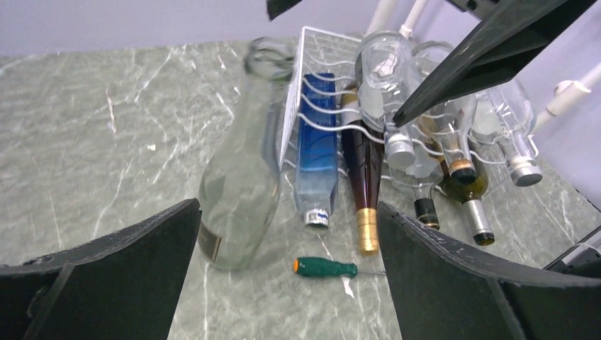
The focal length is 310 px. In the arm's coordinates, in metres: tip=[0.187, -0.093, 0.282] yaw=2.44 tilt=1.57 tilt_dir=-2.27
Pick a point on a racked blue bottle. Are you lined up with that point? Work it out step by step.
Racked blue bottle: pixel (316, 180)
Going straight down, the gripper lands at: (242, 330)
Offset right in the picture ≈ 0.073 m
Offset up in the picture ≈ 0.178 m
Picture right, in the arm's axes = (cos(yaw), sin(yaw)) = (cos(2.44), sin(2.44)) = (-0.764, 0.645)
Picture up, in the arm's axes = (-sin(yaw), cos(yaw)) = (-0.645, -0.764)
Move = offset right × picture right + offset up × picture up = 0.073 × (-0.764, 0.645) + 0.178 × (-0.645, -0.764) = (-0.171, -0.089) m
New position = tip + move = (0.187, -0.093) + (-0.171, -0.089) = (0.016, -0.182) m
Length of the move = √((-0.171)² + (-0.089)²) = 0.193 m
Lined up (within 0.02 m)? 0.193 ≥ 0.02, so no
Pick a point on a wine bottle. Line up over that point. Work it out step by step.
Wine bottle: pixel (361, 150)
Going straight down, the gripper lands at: (242, 330)
Offset right in the picture ≈ 0.154 m
Offset up in the picture ≈ 0.262 m
Picture right, in the arm's axes = (cos(yaw), sin(yaw)) = (cos(2.44), sin(2.44)) = (-0.764, 0.645)
Picture up, in the arm's axes = (-sin(yaw), cos(yaw)) = (-0.645, -0.764)
Move = offset right × picture right + offset up × picture up = 0.154 × (-0.764, 0.645) + 0.262 × (-0.645, -0.764) = (-0.287, -0.101) m
New position = tip + move = (0.187, -0.093) + (-0.287, -0.101) = (-0.100, -0.194) m
Length of the move = √((-0.287)² + (-0.101)²) = 0.304 m
Already lined up (within 0.02 m)? 0.304 ≥ 0.02, so no
